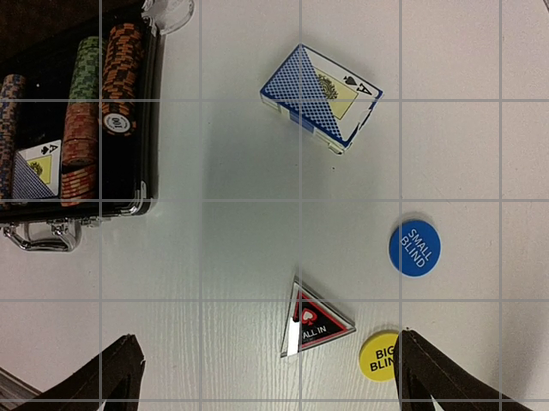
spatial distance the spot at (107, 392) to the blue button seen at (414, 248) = 0.245 m.
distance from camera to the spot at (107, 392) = 0.068 m.
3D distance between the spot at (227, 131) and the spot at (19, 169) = 0.253 m.
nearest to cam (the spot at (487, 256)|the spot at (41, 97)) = The spot at (487, 256).
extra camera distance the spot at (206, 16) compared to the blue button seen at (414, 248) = 0.043 m.
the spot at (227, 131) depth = 0.265 m.
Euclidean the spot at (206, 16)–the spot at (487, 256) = 0.390 m.
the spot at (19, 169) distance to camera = 0.256 m.
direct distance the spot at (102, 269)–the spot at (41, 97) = 0.244 m.
